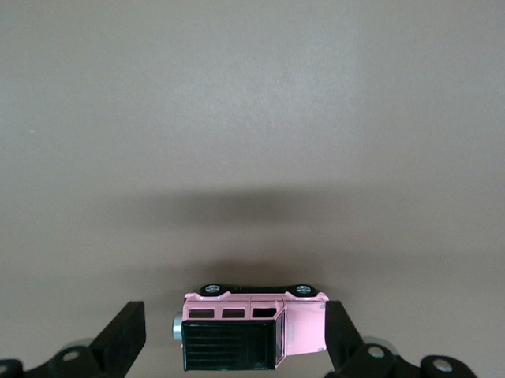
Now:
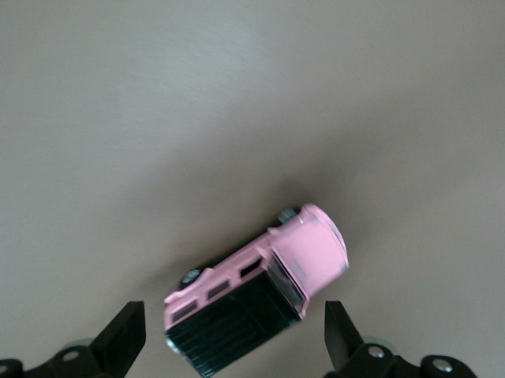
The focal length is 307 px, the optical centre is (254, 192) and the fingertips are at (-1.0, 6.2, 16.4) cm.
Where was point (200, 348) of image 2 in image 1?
[199, 348]
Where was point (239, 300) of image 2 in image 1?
[244, 330]
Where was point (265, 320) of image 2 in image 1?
[252, 355]
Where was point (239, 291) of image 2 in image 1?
[247, 324]
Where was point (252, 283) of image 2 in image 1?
[260, 325]
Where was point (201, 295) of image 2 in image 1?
[218, 310]
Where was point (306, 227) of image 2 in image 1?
[313, 306]
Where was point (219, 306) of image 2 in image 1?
[229, 326]
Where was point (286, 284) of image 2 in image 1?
[278, 338]
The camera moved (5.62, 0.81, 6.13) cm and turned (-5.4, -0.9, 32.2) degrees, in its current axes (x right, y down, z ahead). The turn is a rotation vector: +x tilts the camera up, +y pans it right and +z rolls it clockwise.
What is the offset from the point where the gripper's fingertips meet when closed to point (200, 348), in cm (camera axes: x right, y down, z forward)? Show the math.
Same point in image 1: (199, 348)
Lens distortion: small
With the camera's turn undone = (199, 348) rotated by (5.4, 0.9, -32.2) degrees = (286, 318)
Shift in x = 286 - 200 = 86 px
Pixels from centre = 286 - 254 = 32 px
Depth = (focal length * move right - pixels from centre * move ahead) / shift = (307 * 5.62 - 32 * 6.13) / 86 = (1725.34 - 196.16) / 86 = 1529.18 / 86 = 17.8 cm
Right of the camera: about -3.2 cm
Down from the camera: about 9.2 cm
Offset = (right, down, depth) - fingertips = (-3.2, 9.2, 17.8) - (-1.0, 6.2, 16.4) = (-2.2, 3.0, 1.4) cm
Between the fingers? no
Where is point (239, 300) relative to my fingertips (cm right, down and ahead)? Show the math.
Same point in image 1: (244, 330)
Lens distortion: small
With the camera's turn undone = (244, 330) rotated by (5.4, 0.9, -32.2) degrees = (314, 282)
Shift in x = 314 - 239 = 75 px
Pixels from centre = 314 - 254 = 60 px
Depth = (focal length * move right - pixels from centre * move ahead) / shift = (307 * 5.62 - 60 * 6.13) / 75 = (1725.34 - 367.8) / 75 = 1357.54 / 75 = 18.1 cm
Right of the camera = (x - centre x) * depth / focal length = (239 - 254) * 18.1 / 307 = -0.9 cm
Down from the camera = (y - centre y) * depth / focal length = (300 - 192) * 18.1 / 307 = 6.4 cm
Offset = (right, down, depth) - fingertips = (-0.9, 6.4, 18.1) - (-1.0, 6.2, 16.4) = (0.1, 0.2, 1.7) cm
Between the fingers? no
